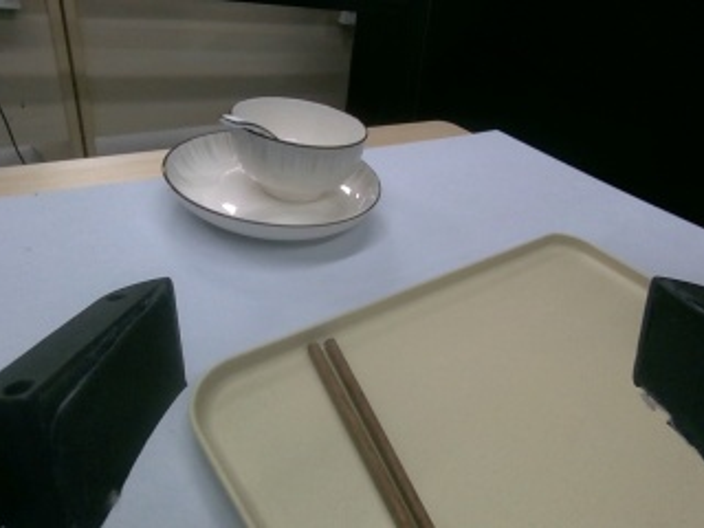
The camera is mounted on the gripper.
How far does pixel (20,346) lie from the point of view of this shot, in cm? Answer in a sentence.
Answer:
Pixel (20,346) lies at roughly 25.6 centimeters from the camera.
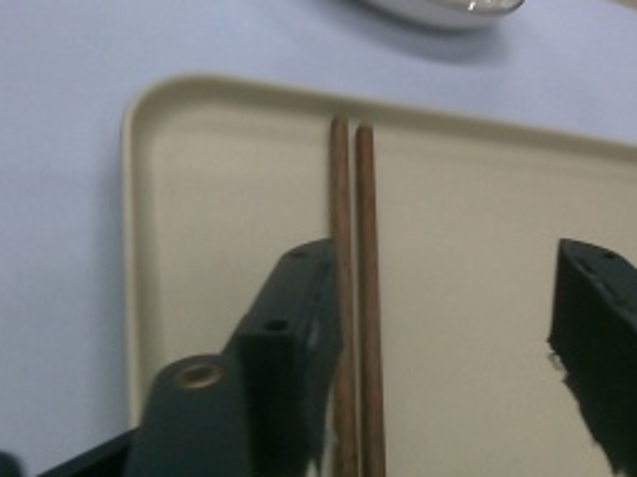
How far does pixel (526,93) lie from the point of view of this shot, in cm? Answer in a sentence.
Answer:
Pixel (526,93) lies at roughly 31.9 centimeters from the camera.
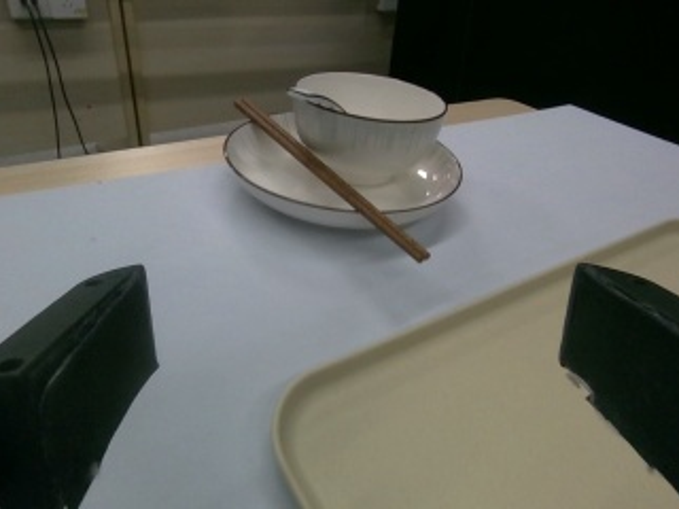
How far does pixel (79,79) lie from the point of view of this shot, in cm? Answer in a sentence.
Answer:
Pixel (79,79) lies at roughly 124.0 centimeters from the camera.
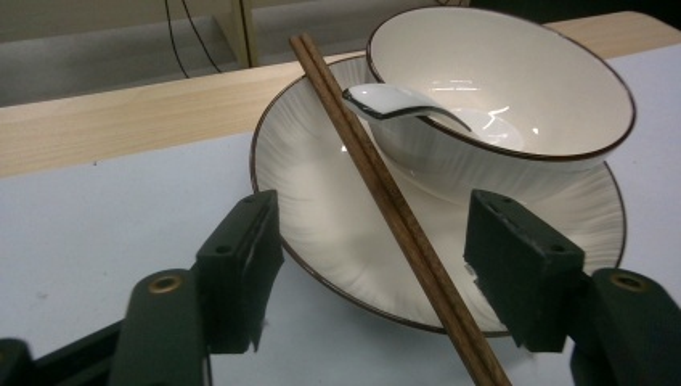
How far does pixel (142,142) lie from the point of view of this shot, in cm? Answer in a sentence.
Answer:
Pixel (142,142) lies at roughly 24.0 centimeters from the camera.
